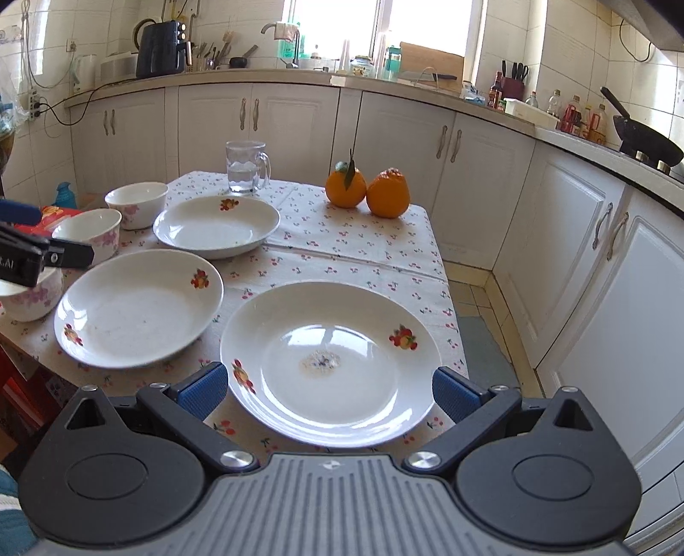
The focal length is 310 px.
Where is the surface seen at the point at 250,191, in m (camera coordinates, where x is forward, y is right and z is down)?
(0.594, -0.159, -0.202)

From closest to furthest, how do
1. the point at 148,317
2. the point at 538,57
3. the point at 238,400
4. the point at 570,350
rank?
1. the point at 238,400
2. the point at 148,317
3. the point at 570,350
4. the point at 538,57

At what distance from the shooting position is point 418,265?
1.472 feet

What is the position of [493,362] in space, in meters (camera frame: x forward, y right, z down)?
(1.058, 0.604, 0.256)

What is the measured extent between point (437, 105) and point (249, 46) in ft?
3.68

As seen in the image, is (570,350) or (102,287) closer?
(102,287)

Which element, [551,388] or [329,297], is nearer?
[329,297]

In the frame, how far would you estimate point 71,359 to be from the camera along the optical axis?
221 millimetres

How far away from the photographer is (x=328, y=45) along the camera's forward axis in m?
1.35

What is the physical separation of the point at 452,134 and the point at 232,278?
3.688 ft

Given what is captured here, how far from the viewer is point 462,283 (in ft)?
4.81

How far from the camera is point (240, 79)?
104.2 centimetres

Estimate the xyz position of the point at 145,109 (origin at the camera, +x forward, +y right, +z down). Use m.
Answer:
(1.159, -0.902, -0.896)

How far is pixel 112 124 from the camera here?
1.21m

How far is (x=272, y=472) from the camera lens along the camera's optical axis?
5.2 cm

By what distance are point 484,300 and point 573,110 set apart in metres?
1.07

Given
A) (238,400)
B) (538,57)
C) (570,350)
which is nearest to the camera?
(238,400)

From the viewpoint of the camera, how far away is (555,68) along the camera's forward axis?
946 millimetres

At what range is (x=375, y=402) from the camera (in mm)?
241

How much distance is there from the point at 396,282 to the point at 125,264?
1.092ft

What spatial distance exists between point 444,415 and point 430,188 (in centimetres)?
118.1

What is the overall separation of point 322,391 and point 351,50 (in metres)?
1.73

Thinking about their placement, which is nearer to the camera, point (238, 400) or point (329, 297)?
point (238, 400)
